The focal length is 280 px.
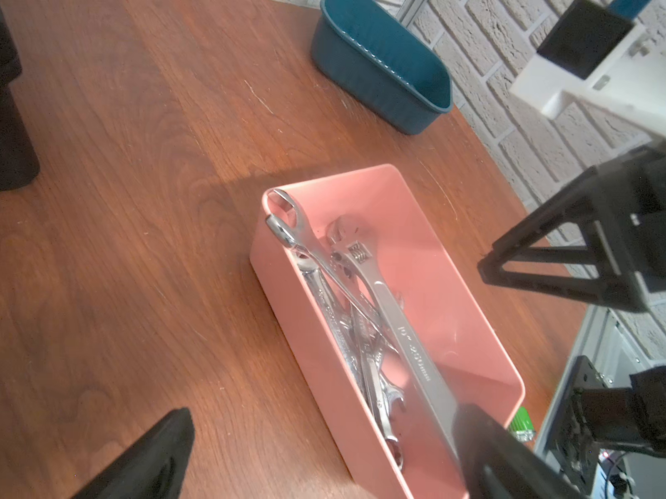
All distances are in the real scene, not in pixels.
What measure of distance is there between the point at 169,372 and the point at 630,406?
522 millimetres

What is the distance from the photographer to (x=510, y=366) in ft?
0.801

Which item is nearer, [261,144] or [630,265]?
[630,265]

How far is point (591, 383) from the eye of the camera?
44.4 centimetres

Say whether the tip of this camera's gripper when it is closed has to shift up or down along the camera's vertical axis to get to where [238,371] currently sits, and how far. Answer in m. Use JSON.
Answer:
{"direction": "down", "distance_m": 0.040}

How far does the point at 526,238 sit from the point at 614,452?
0.452m

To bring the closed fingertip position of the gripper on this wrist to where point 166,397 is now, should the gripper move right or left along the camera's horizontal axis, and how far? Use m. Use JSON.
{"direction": "left", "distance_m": 0.115}

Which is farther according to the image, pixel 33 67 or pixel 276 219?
pixel 33 67

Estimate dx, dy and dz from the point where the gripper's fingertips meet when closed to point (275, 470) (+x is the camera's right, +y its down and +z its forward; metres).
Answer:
(-0.041, 0.103, 0.111)

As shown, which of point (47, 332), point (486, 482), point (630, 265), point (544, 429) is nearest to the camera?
point (486, 482)

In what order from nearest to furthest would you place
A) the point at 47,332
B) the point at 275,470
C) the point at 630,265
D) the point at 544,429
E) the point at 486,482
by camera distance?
the point at 486,482 → the point at 630,265 → the point at 47,332 → the point at 275,470 → the point at 544,429

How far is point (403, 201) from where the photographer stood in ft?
0.926

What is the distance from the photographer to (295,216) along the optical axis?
21.5 centimetres

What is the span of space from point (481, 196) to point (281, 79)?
398 millimetres

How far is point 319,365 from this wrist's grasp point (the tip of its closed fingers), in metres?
0.112

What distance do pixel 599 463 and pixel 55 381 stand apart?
24.19 inches

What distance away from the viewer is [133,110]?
264mm

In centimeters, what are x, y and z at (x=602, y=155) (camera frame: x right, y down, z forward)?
(52.1, -17.1, 55.0)

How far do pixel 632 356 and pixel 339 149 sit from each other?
70.3cm

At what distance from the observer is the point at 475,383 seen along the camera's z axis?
267 mm

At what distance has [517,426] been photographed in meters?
0.300

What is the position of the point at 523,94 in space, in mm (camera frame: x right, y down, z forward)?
(124, -94, 185)

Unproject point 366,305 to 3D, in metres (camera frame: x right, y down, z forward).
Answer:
(0.031, 0.048, 0.260)

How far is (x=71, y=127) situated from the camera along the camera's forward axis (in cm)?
23.1

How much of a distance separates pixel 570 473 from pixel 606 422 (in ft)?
0.271

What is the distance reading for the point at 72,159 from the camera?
0.222 metres
